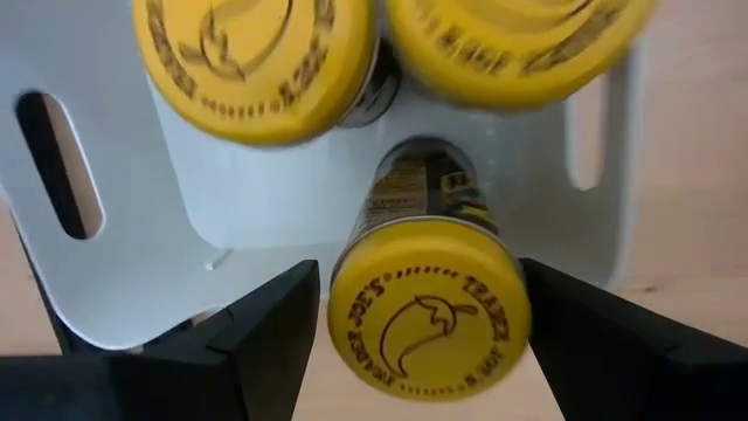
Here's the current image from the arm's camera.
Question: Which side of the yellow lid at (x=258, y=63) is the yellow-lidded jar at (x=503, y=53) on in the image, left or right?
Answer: right

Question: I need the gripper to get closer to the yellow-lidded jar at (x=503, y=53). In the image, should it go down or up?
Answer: up

